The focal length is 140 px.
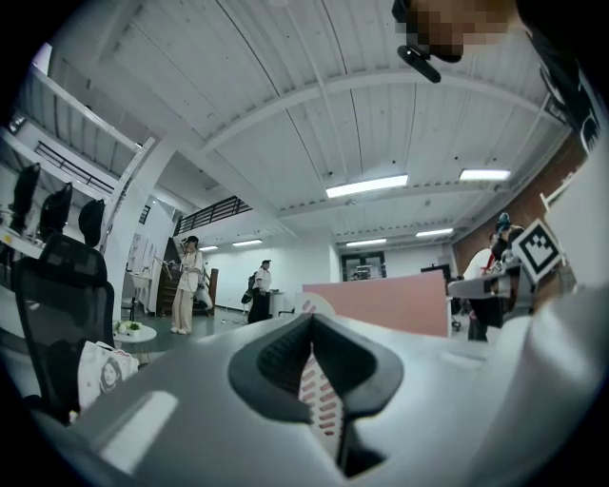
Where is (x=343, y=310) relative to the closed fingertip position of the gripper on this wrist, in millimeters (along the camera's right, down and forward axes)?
(49, 54, 102)

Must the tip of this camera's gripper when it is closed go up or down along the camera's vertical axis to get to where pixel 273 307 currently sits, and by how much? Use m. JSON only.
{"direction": "down", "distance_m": 1.555}

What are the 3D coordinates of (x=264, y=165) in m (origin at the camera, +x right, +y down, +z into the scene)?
(-0.665, -1.181, 1.975)

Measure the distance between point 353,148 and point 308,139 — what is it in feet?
2.02

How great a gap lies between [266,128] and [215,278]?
11.499 feet

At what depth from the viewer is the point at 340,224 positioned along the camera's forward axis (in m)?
3.77

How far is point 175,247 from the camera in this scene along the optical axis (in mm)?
4528

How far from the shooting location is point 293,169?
2093mm

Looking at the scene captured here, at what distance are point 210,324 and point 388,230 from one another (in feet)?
16.67

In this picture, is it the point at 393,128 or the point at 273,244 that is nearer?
the point at 393,128

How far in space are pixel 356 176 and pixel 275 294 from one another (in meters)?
3.16

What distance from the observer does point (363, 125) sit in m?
1.37

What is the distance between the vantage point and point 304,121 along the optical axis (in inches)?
53.72

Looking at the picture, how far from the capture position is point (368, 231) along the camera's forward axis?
4.19 m

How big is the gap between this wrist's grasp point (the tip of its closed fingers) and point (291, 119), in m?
1.93

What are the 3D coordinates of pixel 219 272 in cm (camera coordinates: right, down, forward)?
(-308.6, 104.3, 449.5)

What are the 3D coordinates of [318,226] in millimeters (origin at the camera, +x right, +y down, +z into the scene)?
(286, -437, 3916)

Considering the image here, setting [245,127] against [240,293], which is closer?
[245,127]

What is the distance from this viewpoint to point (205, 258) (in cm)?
491.9

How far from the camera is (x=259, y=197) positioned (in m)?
2.60

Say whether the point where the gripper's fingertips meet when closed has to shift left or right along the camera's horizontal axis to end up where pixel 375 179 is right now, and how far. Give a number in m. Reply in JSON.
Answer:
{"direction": "right", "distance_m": 0.883}

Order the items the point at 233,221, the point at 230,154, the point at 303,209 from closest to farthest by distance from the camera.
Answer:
the point at 230,154 → the point at 303,209 → the point at 233,221

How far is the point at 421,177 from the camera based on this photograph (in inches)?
79.96

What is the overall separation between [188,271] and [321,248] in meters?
2.96

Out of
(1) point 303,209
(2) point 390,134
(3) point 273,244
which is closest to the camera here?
(2) point 390,134

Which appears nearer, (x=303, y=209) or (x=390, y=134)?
(x=390, y=134)

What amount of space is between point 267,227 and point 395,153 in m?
3.29
